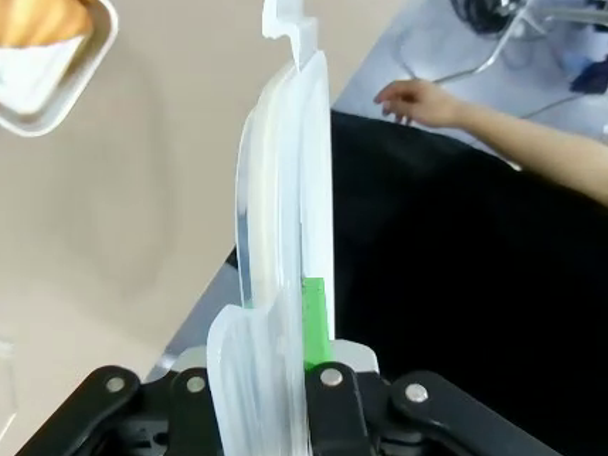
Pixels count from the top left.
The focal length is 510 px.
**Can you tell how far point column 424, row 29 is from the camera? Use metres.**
1.81 meters

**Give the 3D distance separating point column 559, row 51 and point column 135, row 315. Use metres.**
2.65 meters

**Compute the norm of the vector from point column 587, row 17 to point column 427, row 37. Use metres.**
0.92 meters

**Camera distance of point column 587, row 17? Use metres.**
2.02 meters

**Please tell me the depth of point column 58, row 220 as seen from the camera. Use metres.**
0.44 meters

